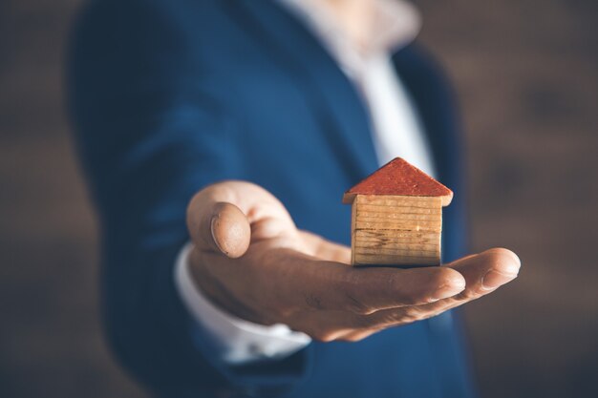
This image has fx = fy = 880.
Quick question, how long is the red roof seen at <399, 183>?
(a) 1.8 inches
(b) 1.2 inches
(a)
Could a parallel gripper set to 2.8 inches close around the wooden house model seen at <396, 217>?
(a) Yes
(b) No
(a)
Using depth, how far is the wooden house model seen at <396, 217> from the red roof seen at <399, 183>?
0.6 inches
